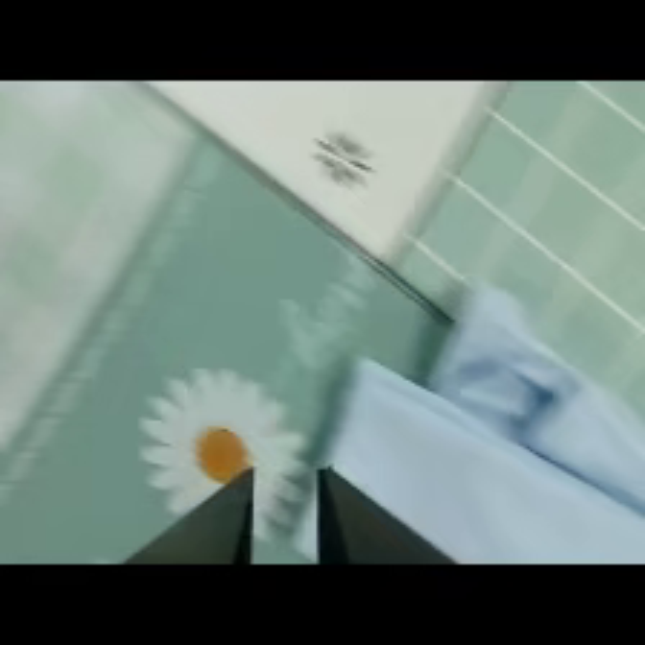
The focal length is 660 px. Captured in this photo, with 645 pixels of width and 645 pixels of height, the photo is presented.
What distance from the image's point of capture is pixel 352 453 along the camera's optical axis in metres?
0.467

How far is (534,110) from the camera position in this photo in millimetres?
458

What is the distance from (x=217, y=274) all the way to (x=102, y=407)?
0.134m

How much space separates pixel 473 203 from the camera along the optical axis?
0.463 m

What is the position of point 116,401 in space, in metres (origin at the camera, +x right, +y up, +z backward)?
(-0.124, -0.032, -0.501)

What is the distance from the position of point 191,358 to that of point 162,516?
12.0 centimetres

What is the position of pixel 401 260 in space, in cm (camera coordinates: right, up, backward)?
(8.6, 7.0, -47.0)

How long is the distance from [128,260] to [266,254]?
106 mm

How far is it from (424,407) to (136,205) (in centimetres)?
25.8

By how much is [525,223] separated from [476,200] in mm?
37

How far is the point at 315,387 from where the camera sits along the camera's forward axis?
47.8 centimetres

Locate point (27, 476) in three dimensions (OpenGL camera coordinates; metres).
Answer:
(-0.196, -0.091, -0.514)

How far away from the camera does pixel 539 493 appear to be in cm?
44.6

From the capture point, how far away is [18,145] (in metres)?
0.502

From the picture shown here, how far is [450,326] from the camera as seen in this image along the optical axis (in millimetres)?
465

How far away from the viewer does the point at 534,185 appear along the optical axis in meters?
0.458

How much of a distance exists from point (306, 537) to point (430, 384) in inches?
5.53

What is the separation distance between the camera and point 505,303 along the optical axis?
45.7 centimetres
